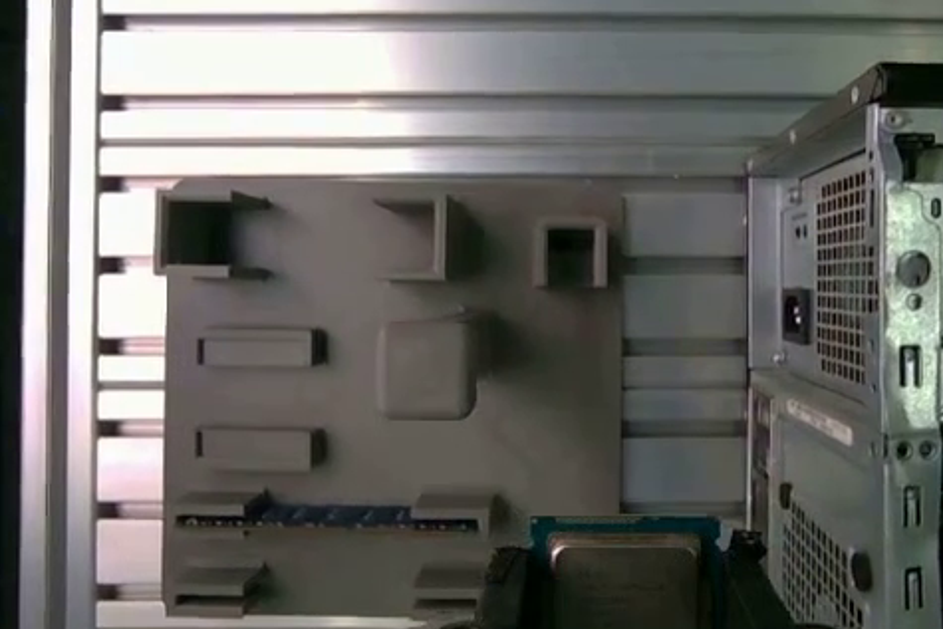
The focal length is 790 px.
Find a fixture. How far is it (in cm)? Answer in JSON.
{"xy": [392, 383], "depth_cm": 23.7}
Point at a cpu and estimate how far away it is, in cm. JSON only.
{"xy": [622, 612], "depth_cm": 15.2}
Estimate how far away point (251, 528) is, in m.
0.373
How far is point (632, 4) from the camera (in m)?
0.387
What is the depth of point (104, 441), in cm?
38.2
